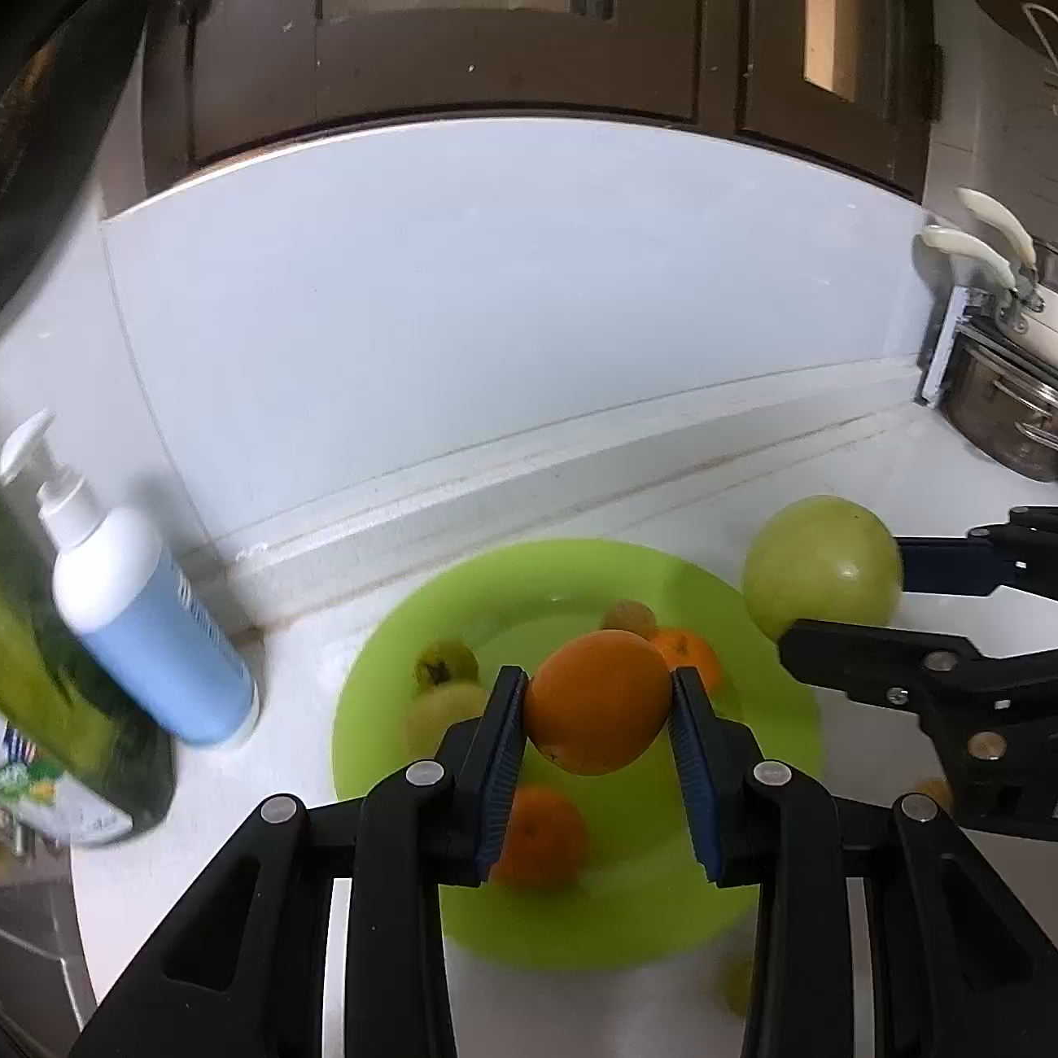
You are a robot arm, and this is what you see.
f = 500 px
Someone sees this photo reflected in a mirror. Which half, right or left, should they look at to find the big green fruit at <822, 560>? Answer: left
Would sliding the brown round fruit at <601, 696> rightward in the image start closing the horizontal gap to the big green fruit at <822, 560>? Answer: yes
